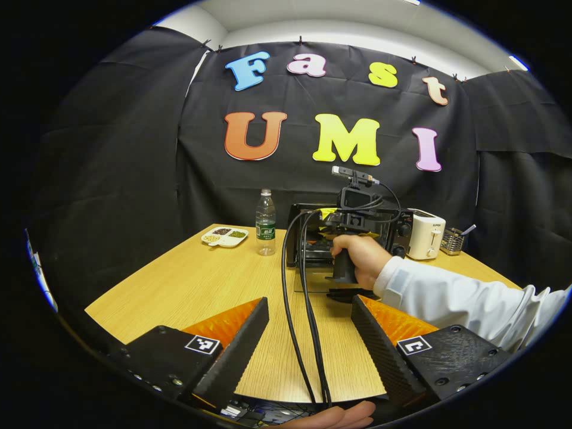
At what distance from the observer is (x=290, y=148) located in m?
0.828

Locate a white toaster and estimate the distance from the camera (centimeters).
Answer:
(426, 237), 44.7 centimeters

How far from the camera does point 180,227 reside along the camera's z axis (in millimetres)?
878

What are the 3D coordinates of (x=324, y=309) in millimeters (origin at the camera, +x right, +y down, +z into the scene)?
(67, 205, 314)

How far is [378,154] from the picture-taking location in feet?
2.608

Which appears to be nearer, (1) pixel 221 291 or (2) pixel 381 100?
(1) pixel 221 291

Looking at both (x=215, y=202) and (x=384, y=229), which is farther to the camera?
(x=215, y=202)

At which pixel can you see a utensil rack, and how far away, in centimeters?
(453, 241), 45.8 centimeters

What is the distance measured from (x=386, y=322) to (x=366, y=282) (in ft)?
0.562

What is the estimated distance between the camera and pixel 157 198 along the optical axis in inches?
28.84

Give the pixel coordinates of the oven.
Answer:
(312, 238)

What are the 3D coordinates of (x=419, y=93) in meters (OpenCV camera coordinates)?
(0.730, -0.830, 0.680)

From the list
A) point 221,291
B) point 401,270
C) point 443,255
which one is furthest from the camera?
point 443,255

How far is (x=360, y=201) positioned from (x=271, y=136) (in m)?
0.674

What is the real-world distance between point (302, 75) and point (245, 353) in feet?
3.698

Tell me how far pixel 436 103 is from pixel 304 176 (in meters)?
0.978

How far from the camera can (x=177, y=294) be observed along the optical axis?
12.78 inches

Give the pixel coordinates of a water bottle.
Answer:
(264, 223)

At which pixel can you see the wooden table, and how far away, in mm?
(197,286), 366 mm

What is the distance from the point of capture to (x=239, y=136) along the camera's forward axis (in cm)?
82.4

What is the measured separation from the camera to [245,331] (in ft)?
0.302

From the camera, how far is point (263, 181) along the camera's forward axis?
2.823 feet

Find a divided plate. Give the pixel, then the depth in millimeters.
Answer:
[224,236], 638 millimeters
